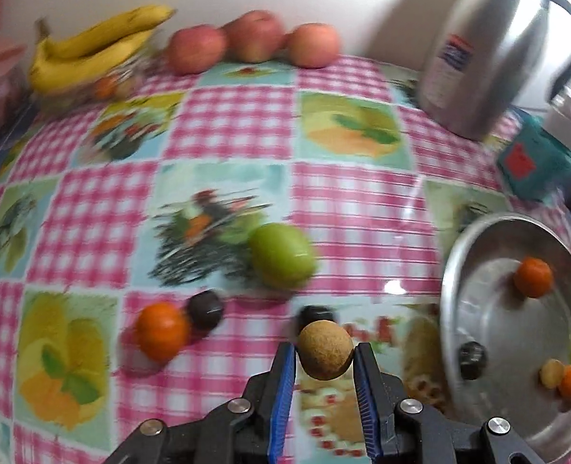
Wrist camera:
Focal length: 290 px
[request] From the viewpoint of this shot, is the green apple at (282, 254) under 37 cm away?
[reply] yes
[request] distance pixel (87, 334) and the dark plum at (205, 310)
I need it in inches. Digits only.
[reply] 4.1
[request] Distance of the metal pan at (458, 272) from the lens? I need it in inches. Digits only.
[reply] 7.1
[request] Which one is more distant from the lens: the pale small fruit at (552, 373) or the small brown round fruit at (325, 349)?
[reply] pale small fruit
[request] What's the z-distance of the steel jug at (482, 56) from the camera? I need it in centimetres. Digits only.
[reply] 22.7
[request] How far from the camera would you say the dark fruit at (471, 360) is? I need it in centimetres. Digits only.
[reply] 15.8
